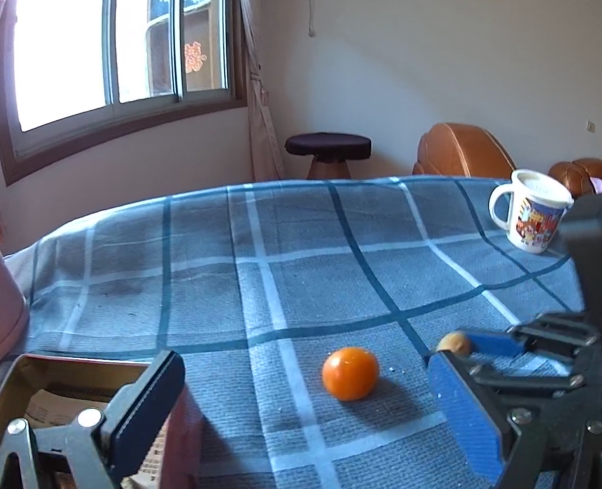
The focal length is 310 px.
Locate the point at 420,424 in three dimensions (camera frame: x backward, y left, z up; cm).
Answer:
(-15.8, -7.7, -11.4)

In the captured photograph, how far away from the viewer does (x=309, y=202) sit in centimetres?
36.6

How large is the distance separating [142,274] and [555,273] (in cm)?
50.9

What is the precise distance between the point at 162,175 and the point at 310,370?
1.497 meters

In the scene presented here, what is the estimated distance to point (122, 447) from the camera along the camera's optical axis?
0.192 ft

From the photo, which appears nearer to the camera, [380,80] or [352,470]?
[352,470]

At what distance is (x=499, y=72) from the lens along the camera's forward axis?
171.4 centimetres

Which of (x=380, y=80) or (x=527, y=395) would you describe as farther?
(x=380, y=80)

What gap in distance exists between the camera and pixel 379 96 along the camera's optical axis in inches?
83.73

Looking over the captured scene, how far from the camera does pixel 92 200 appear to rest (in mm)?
1010

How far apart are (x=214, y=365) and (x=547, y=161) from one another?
2.862 meters

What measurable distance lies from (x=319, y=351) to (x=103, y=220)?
0.996ft

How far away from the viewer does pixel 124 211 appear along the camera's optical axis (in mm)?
335

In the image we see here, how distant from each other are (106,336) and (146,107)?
4.782 ft

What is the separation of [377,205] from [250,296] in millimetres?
205

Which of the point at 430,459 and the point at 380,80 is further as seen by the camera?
the point at 380,80

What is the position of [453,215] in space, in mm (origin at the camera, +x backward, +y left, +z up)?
(-388, -214, 44)

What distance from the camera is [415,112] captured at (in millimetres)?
2101

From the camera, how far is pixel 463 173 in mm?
1129

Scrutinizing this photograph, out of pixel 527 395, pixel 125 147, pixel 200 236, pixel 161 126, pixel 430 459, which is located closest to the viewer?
pixel 527 395

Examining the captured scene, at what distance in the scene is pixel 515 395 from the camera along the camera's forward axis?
0.102 meters

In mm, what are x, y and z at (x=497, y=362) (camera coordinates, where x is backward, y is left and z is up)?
(-194, -160, -93)

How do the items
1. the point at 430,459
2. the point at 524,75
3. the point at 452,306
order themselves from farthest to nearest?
1. the point at 524,75
2. the point at 452,306
3. the point at 430,459
